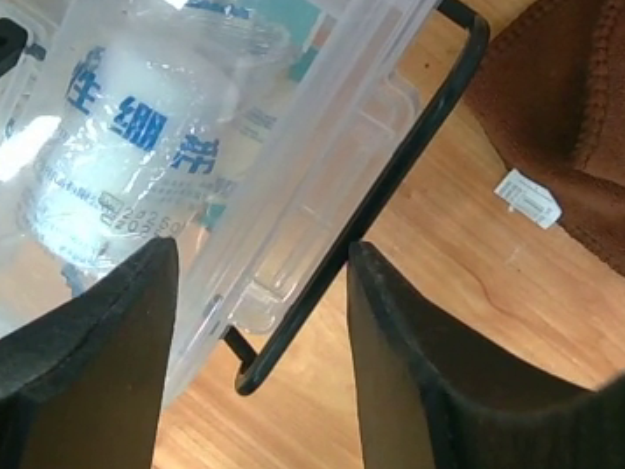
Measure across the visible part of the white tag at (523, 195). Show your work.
Physical span ≈ 2.5 cm
Opposite edges: (501, 182), (559, 217)
Span in pixels = √((559 − 501)² + (217 − 182)²) = 68 px
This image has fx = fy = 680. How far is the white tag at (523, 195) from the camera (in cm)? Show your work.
Distance = focal length × physical span ÷ span in pixels = 680 × 2.5 ÷ 68 = 25.0 cm
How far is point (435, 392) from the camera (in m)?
0.07
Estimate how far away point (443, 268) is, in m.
0.28
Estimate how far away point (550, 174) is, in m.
0.24
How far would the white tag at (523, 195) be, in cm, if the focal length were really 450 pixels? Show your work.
Distance = focal length × physical span ÷ span in pixels = 450 × 2.5 ÷ 68 = 16.5 cm
